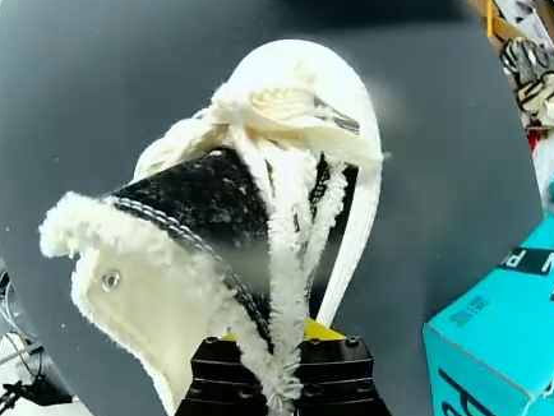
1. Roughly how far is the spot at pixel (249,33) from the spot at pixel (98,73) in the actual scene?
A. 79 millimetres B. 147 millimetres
B.
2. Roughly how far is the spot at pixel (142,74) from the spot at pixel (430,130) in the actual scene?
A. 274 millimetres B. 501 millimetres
A.
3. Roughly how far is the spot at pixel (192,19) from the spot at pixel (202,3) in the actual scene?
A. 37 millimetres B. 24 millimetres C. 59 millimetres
B.
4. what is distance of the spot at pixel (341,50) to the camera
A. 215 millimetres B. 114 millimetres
A.
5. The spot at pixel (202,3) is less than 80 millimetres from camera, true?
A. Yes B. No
B.
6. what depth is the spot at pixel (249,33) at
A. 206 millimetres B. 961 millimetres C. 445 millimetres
A.
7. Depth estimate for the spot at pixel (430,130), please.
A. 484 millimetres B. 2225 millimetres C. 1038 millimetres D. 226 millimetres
D.
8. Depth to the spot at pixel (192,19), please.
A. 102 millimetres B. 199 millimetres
B.
